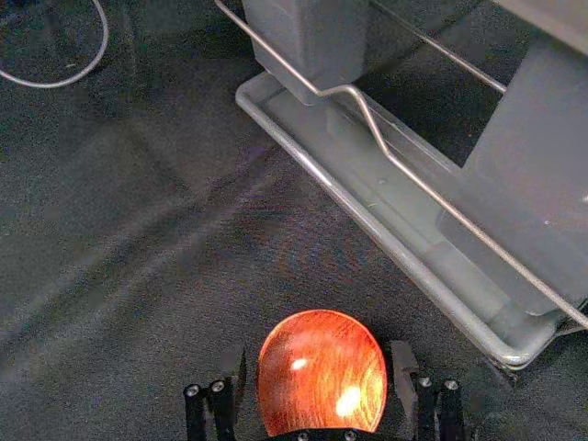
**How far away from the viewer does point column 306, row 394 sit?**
~164 mm.

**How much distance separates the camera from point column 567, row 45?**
~79 mm.

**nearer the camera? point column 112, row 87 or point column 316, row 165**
Point column 316, row 165.

